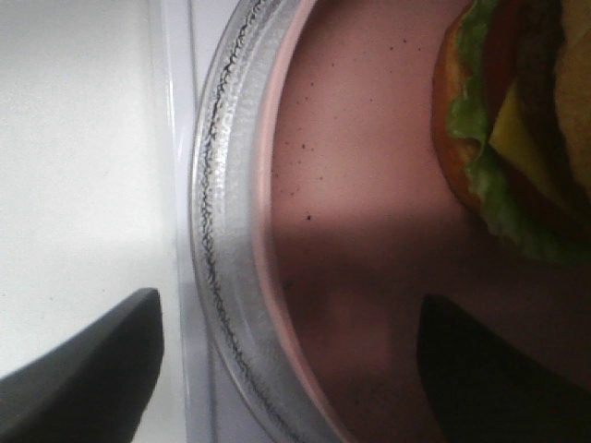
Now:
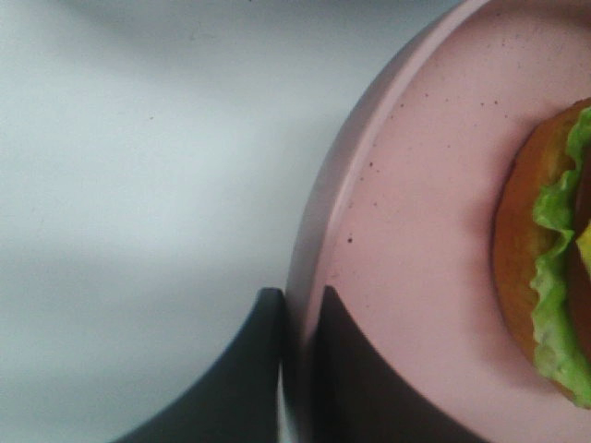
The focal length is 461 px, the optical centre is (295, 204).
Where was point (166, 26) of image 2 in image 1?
out of view
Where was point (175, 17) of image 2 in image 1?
out of view
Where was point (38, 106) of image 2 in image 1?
out of view
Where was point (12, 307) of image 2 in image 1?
out of view
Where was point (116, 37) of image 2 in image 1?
out of view
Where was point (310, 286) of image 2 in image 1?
moved
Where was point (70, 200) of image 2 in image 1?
out of view
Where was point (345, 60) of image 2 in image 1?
out of view
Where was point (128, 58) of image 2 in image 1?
out of view
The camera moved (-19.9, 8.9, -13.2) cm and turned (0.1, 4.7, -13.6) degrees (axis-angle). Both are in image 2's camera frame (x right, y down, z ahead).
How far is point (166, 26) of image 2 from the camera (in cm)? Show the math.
Same point in image 1: out of view, so can't triangulate
Depth ≈ 22.0 cm
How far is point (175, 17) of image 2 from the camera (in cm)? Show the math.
Same point in image 1: out of view, so can't triangulate
Depth ≈ 22.1 cm
